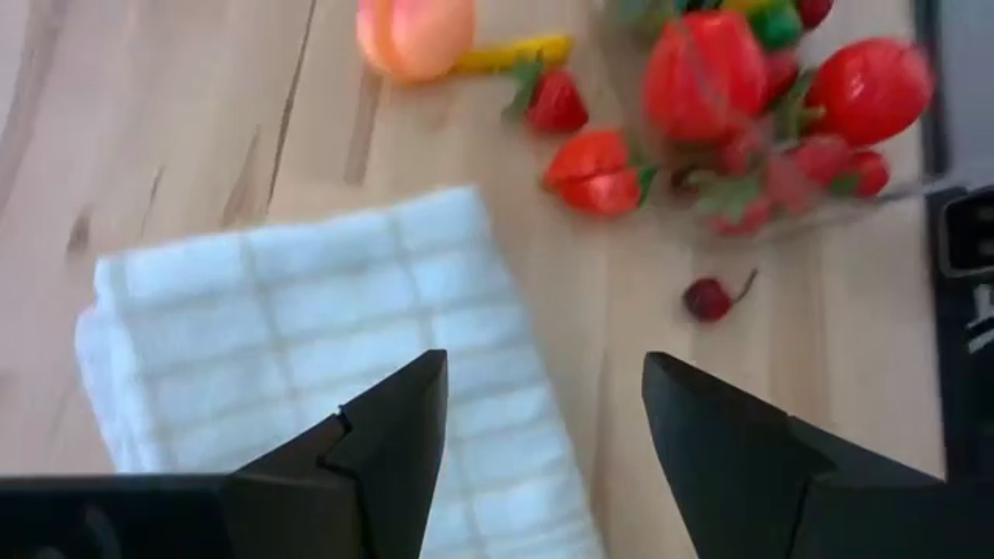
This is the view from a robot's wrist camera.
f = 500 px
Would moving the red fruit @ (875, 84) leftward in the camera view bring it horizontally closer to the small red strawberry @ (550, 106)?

yes

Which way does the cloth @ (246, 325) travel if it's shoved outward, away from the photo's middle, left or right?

left

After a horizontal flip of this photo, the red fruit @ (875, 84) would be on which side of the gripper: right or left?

left

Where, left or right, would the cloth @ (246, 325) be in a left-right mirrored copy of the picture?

right

